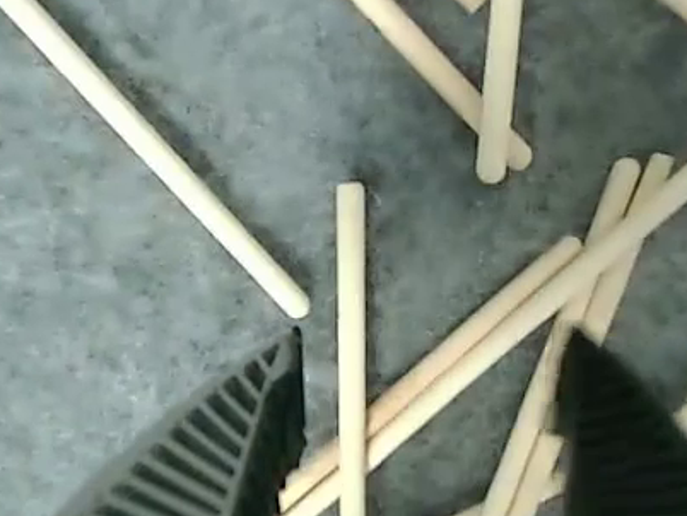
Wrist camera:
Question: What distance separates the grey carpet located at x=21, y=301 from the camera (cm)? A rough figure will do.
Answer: 16

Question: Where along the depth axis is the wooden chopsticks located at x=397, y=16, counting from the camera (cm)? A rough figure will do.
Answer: 14

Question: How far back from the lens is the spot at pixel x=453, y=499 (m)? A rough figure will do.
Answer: 0.17

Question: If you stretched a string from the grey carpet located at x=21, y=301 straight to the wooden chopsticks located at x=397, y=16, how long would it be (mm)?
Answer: 93

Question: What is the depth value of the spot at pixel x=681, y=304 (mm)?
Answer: 160

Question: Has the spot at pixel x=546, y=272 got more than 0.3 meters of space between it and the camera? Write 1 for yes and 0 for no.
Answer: 0

